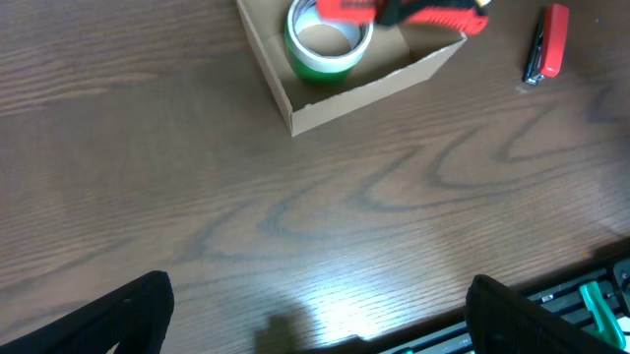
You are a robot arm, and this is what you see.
- point [124, 147] distance to camera: 15.0 inches
- line length point [385, 229] to point [240, 23]: 12.5 inches
- camera depth of point [406, 234]: 15.2 inches
- depth reading for point [385, 229]: 15.2 inches
- Distance (point [124, 147], point [473, 224]): 17.1 inches
- depth to point [473, 224]: 15.4 inches
- sensor-to-point [570, 216] distance: 15.7 inches
